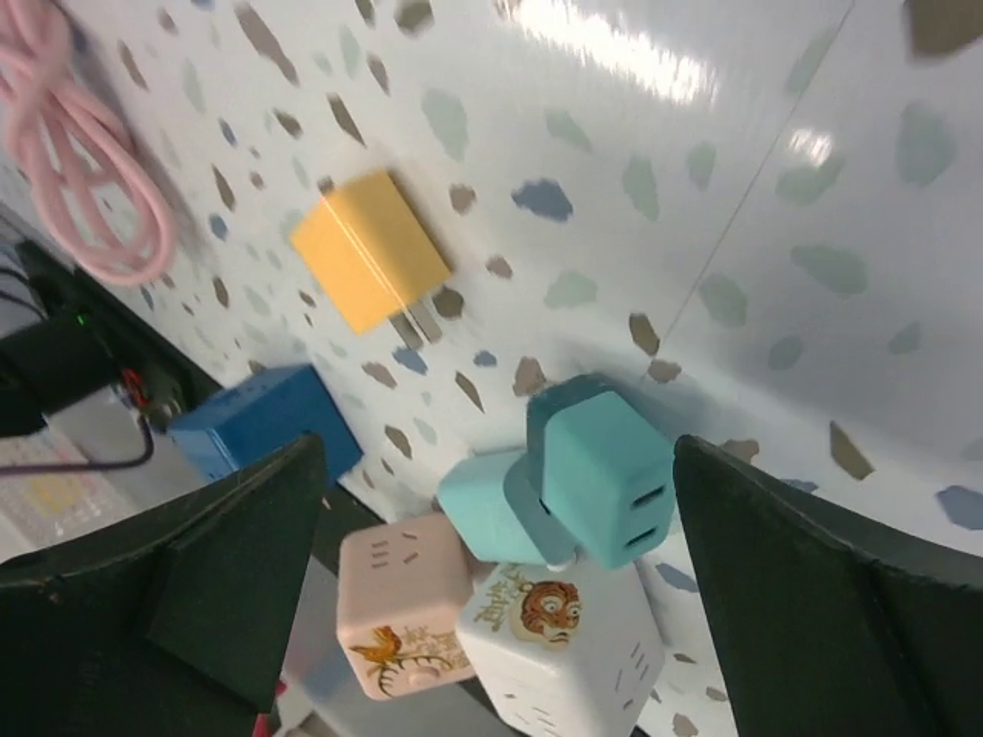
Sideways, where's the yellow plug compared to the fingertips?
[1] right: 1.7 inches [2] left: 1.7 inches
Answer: [2] left: 1.7 inches
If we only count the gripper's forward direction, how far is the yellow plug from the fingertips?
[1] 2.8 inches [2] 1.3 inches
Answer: [1] 2.8 inches
